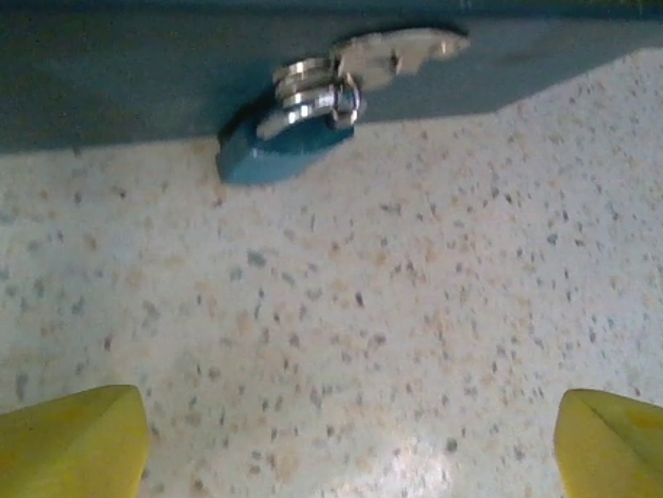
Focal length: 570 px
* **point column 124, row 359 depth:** 12.2 cm
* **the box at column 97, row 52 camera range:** 6.6 cm
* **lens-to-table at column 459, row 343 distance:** 16.0 cm
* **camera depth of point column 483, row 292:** 16.5 cm
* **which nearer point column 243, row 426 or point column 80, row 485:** point column 80, row 485
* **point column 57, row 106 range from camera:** 8.6 cm
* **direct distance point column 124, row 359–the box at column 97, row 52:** 7.5 cm
